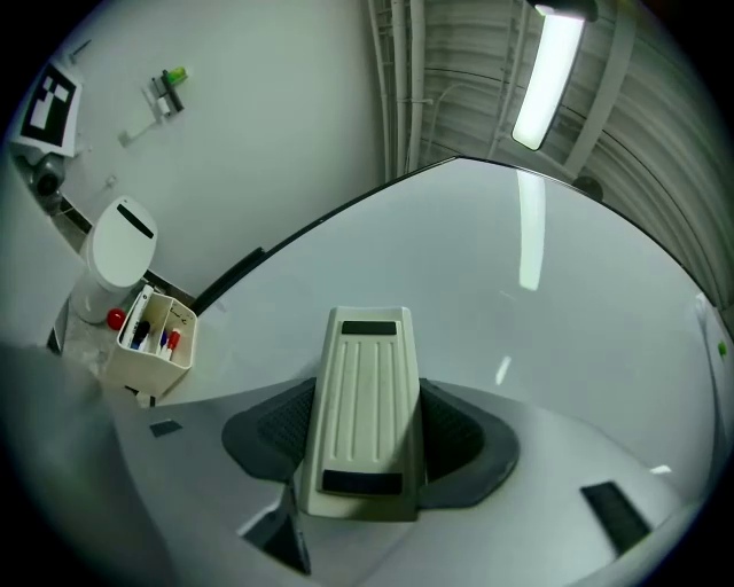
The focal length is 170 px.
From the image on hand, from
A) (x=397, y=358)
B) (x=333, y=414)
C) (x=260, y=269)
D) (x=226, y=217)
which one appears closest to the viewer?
(x=333, y=414)

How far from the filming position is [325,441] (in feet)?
0.208

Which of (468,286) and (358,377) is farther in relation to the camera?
(468,286)

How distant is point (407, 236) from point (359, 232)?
7.4 cm

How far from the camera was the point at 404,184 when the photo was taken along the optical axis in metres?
0.329

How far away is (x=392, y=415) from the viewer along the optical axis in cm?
7.0

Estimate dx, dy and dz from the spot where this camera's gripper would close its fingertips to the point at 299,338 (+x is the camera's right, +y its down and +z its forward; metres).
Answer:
(-0.058, -0.010, 0.051)

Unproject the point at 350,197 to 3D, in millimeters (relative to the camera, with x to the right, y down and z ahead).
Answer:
(-212, -1133, 1892)

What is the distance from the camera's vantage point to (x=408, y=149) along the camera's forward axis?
1382mm

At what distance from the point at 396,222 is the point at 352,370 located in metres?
0.214

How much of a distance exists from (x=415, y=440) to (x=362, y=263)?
174 millimetres

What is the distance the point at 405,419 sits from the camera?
0.069 metres

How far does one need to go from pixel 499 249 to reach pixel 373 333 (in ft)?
0.563

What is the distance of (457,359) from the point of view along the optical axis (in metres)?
0.112

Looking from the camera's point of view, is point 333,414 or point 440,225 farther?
point 440,225

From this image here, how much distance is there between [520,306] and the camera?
0.395 feet

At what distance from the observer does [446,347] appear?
0.392 ft

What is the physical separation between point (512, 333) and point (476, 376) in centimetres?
4.6

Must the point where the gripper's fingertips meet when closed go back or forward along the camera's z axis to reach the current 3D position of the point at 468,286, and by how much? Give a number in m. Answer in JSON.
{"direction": "forward", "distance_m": 0.040}

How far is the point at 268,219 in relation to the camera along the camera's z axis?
1.471 metres

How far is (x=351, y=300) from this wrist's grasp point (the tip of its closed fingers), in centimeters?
7.9

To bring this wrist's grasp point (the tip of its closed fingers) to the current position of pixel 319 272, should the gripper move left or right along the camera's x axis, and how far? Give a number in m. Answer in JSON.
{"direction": "left", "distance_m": 0.054}

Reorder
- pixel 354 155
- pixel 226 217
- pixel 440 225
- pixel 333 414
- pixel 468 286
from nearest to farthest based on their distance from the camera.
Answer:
1. pixel 333 414
2. pixel 468 286
3. pixel 440 225
4. pixel 226 217
5. pixel 354 155

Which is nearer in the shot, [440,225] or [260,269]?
[440,225]

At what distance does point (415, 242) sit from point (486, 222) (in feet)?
0.343

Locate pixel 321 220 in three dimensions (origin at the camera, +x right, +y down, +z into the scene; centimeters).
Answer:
(-8.7, -13.6, 30.3)

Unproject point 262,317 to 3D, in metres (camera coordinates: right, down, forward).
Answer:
(-0.128, 0.028, 0.190)
